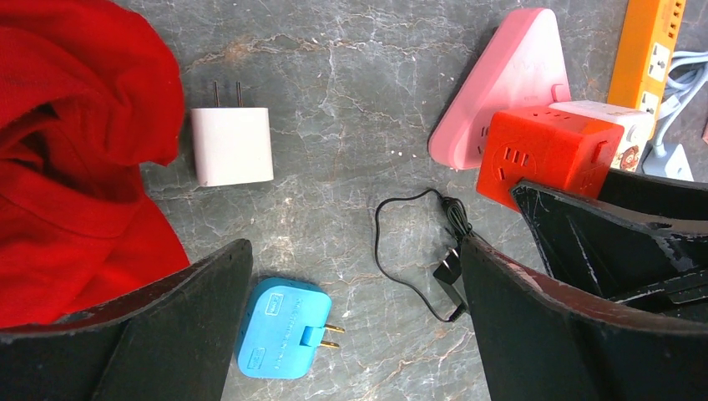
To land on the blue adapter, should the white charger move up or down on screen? down
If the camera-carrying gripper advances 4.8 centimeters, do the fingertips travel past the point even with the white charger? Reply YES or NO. NO
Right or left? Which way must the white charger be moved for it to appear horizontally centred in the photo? right
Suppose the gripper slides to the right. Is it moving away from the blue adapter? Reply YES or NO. YES
